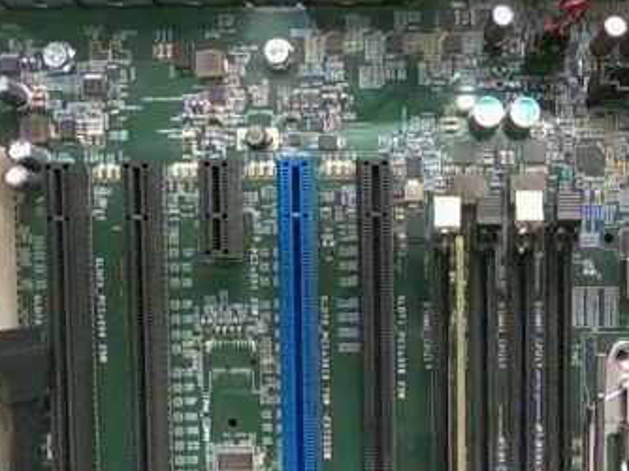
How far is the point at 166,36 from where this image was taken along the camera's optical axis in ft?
0.70

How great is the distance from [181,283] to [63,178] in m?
0.04

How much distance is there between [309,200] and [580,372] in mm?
86

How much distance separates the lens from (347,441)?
0.651 ft

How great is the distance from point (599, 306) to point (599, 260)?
0.48 inches

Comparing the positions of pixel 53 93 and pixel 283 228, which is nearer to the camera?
pixel 283 228

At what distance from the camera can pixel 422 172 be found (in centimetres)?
20.1

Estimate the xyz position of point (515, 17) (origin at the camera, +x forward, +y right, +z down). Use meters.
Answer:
(0.200, 0.054, -0.058)

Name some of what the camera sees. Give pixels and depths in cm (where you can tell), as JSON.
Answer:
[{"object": "ram", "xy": [462, 406]}, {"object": "white latches", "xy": [451, 210], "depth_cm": 18.0}]

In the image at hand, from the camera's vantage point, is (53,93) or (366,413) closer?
(366,413)

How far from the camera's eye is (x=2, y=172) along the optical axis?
208 millimetres

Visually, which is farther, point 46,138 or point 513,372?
point 46,138

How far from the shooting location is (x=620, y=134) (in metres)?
0.20

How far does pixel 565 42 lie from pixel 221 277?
0.11m

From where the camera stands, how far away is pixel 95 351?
20.9 centimetres

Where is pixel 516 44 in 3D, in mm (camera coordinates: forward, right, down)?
(200, 55, -51)

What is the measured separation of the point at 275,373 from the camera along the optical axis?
20.2cm

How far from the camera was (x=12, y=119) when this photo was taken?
21.6cm
